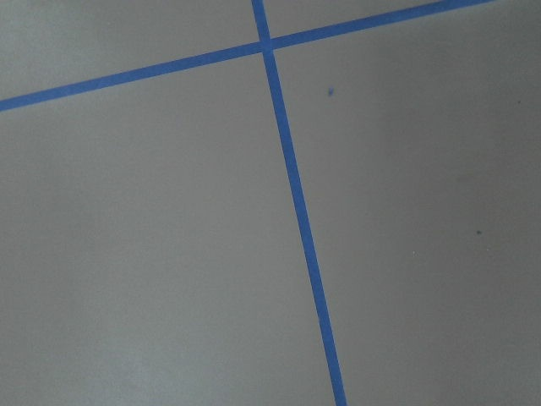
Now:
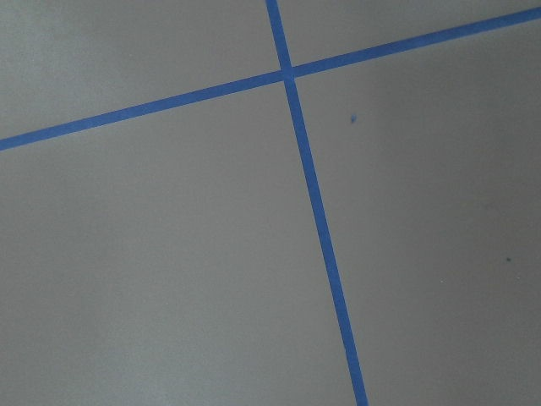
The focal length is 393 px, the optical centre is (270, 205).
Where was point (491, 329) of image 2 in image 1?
[461, 300]
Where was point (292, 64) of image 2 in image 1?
[271, 36]
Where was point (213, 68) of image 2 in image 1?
[192, 37]
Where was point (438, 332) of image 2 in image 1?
[409, 303]
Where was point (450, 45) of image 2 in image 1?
[427, 20]
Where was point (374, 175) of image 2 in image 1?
[350, 148]
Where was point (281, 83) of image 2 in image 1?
[260, 54]
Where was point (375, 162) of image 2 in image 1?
[352, 136]
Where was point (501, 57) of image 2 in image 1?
[477, 33]
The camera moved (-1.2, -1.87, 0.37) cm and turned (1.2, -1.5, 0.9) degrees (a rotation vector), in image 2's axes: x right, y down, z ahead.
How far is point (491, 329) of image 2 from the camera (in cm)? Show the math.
Same point in image 1: (461, 300)
Lens distortion: small
Corrected for the turn = (461, 300) rotated by (-1.2, 1.5, -0.9) degrees = (477, 307)
Disparity in y = 307 - 329 = -22 px
Pixels from centre = 307 - 205 = 102 px
Depth = (focal length * move down - pixels from centre * move ahead) / disparity = (393 * (-1.87) - 102 * 0.37) / (-22) = (-734.91 - 37.74) / (-22) = -772.65 / (-22) = 35.1 cm
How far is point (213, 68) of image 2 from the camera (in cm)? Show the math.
Same point in image 1: (192, 37)
Lens distortion: small
Corrected for the turn = (192, 37) rotated by (-1.2, 1.5, -0.9) degrees = (201, 49)
Disparity in y = 49 - 68 = -19 px
Pixels from centre = 49 - 205 = -156 px
Depth = (focal length * move down - pixels from centre * move ahead) / disparity = (393 * (-1.87) - (-156) * 0.37) / (-19) = (-734.91 - (-57.72)) / (-19) = -677.19 / (-19) = 35.6 cm
